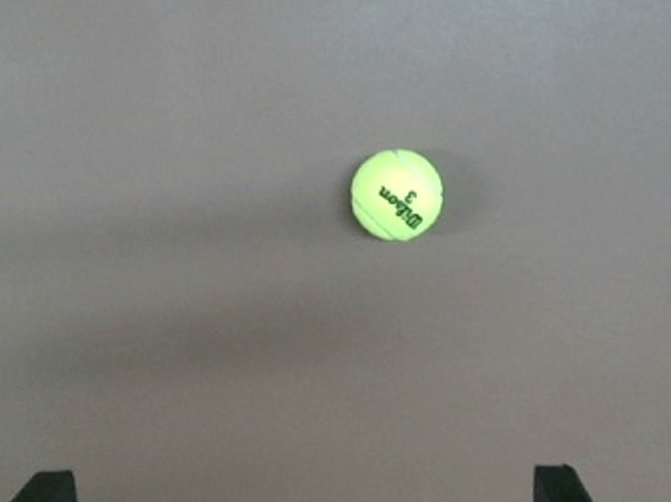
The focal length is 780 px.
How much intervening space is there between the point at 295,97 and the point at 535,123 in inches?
7.45

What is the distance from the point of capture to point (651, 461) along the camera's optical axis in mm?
654

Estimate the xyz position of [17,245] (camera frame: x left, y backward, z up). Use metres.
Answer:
(0.260, -0.641, 0.006)

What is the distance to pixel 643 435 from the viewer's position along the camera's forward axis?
64.9 cm

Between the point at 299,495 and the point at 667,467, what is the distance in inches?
12.29

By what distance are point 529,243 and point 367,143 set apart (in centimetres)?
15.3

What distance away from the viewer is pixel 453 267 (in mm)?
626

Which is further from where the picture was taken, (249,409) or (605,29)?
(249,409)

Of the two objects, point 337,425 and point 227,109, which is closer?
point 227,109

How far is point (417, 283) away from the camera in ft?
2.069

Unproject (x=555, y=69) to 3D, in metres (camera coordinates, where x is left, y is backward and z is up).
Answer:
(-0.171, -0.587, 0.141)

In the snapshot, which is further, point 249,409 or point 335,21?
point 249,409

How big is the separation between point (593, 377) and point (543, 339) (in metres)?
0.053

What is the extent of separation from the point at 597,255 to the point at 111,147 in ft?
1.309

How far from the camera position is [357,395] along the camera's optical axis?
65.5 centimetres

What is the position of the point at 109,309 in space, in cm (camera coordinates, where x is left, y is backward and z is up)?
(18.6, -64.9, -4.7)

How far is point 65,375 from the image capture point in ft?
2.178

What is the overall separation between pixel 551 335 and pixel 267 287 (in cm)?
23.5

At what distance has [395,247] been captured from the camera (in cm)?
62.5

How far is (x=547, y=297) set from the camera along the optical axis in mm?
628

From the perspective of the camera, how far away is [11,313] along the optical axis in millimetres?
654
